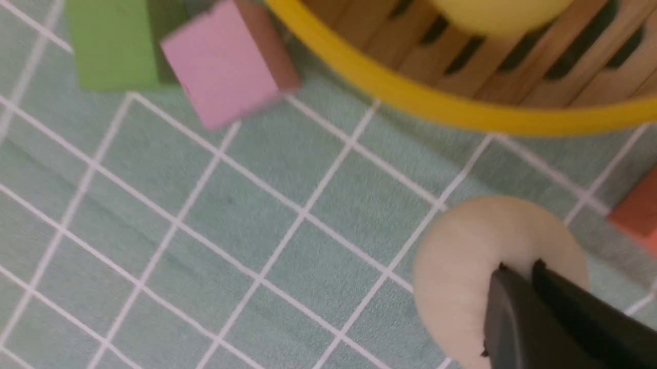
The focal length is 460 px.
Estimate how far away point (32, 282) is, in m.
0.246
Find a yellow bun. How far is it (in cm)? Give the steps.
Position in the image: (498, 229)
Endpoints: (425, 325), (556, 217)
Span in the image = √((556 − 425)² + (325 − 217)²) = 170 px
Physical span ≈ 4.7 cm
Distance = focal length × physical span ÷ span in the image = 460 × 4.7 ÷ 170 = 12.7 cm
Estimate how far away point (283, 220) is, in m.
0.224
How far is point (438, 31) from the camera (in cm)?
17.4
